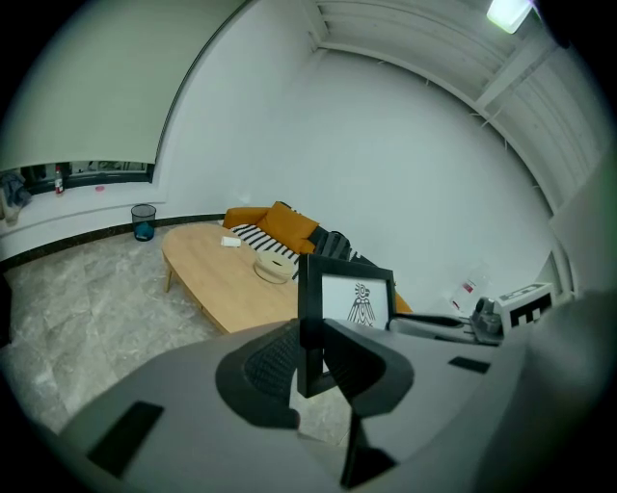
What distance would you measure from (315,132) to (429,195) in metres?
1.345

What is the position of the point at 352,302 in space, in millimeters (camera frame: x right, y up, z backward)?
(42, -54, -131)

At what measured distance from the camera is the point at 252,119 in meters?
1.289

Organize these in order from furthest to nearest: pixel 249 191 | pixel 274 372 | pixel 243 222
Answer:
pixel 249 191
pixel 243 222
pixel 274 372

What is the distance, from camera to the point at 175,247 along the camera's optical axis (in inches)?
23.06

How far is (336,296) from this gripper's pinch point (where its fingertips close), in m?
0.024

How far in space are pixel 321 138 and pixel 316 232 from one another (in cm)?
103.0

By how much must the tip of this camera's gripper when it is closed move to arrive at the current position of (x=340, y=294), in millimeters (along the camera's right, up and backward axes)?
(21, 10, -16)

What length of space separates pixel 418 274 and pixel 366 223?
0.770 metres

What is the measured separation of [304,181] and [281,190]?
0.279 meters

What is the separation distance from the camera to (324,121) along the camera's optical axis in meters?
1.288

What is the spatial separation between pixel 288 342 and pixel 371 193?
1486 millimetres

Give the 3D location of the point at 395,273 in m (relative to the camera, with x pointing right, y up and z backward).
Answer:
(0.892, -0.279, -1.352)

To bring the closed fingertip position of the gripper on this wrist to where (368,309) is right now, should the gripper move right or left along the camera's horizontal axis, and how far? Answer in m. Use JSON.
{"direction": "right", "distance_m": 0.056}

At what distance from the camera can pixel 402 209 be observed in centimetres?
123.6

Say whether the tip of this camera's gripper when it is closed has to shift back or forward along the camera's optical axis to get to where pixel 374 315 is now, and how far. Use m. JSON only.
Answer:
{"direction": "forward", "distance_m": 0.036}

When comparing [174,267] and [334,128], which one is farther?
[334,128]

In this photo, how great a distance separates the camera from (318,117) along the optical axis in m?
1.295

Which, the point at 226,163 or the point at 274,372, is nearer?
the point at 274,372

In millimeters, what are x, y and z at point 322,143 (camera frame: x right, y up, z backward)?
(143, 1095, -1348)

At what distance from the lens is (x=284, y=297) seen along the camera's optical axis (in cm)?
73.8

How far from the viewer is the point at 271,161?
5.114 feet

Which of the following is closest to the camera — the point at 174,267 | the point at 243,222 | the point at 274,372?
the point at 274,372

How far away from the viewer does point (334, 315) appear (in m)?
0.120

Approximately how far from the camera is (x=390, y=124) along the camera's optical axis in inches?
43.20

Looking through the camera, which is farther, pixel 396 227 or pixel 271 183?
pixel 271 183

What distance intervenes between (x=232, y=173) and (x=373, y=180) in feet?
5.308
